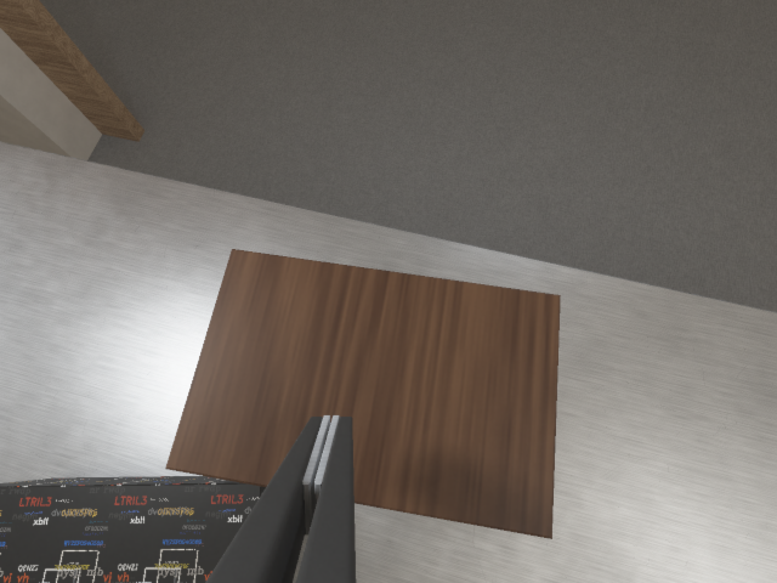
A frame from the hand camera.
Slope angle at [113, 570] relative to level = 0 deg
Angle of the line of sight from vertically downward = 19 deg
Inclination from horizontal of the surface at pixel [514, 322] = 0 deg
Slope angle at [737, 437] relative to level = 0 deg
